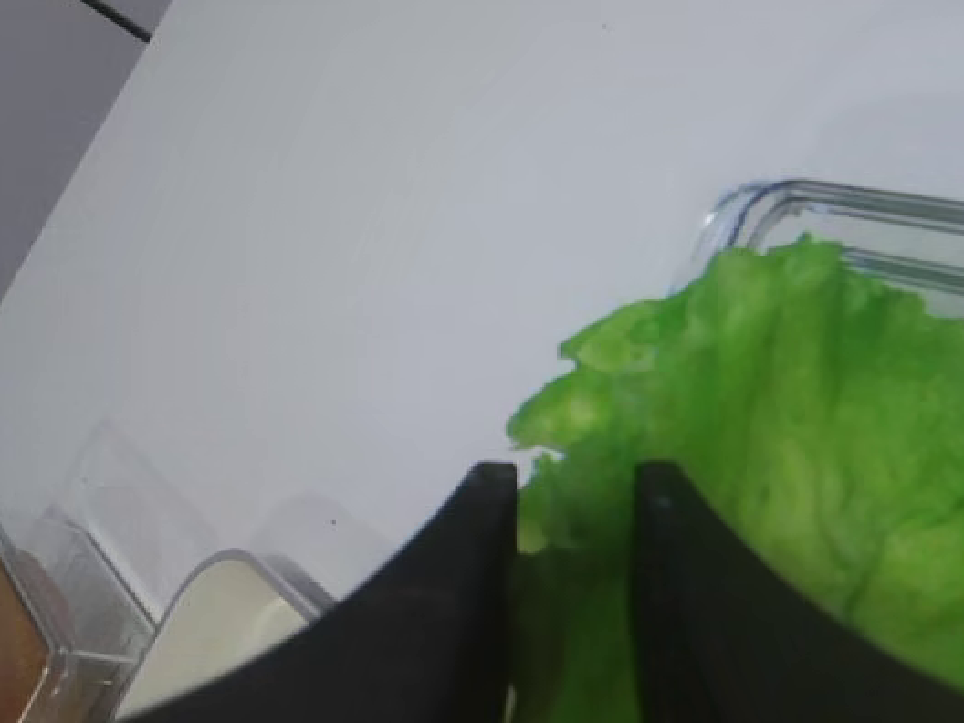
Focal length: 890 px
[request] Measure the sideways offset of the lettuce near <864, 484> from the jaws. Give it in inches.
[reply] right by 1.9
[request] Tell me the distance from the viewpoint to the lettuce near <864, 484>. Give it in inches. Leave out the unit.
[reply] 5.8
